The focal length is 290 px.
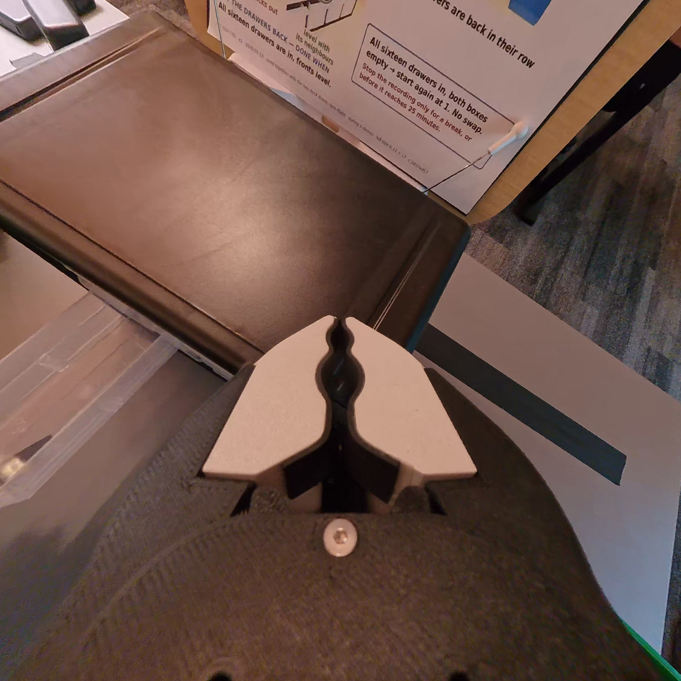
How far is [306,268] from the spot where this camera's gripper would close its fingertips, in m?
0.036

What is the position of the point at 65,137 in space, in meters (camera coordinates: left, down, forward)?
(0.140, -0.103, 0.145)

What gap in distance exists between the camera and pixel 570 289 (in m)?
1.454

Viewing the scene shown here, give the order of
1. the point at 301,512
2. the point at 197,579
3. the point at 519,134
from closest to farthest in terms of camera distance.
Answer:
the point at 197,579
the point at 519,134
the point at 301,512

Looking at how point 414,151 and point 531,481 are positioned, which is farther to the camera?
point 414,151

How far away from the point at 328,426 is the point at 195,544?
0.036 meters

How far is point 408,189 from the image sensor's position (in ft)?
0.607

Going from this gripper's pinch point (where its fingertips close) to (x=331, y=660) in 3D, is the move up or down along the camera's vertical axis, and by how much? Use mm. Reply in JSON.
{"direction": "down", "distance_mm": 50}

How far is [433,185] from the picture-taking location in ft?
0.825

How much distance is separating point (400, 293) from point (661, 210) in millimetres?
2696

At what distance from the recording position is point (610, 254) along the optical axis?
158.9cm

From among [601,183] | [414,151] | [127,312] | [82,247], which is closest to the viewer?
[82,247]

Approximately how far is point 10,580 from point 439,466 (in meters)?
0.401

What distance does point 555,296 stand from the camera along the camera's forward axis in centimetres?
142.0

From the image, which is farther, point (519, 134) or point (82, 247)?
point (519, 134)

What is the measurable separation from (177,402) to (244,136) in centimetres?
26.8

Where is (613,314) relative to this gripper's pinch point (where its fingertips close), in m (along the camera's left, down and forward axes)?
(-1.396, -0.125, 1.315)

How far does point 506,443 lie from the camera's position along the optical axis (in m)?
0.072

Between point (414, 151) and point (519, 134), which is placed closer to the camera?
point (519, 134)

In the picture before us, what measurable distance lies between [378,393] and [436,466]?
1.03 inches

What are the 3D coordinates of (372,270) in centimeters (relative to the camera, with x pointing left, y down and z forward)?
(-1.8, -4.0, 16.1)

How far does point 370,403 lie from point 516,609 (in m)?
0.049

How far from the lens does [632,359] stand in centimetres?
139.4

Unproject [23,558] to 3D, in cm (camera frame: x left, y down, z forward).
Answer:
(28.1, 19.4, 25.3)

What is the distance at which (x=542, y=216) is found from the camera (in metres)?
1.571

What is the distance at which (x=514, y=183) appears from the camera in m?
0.226

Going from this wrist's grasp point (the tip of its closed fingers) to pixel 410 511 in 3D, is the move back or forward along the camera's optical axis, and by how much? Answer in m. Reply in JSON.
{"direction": "back", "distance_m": 0.088}
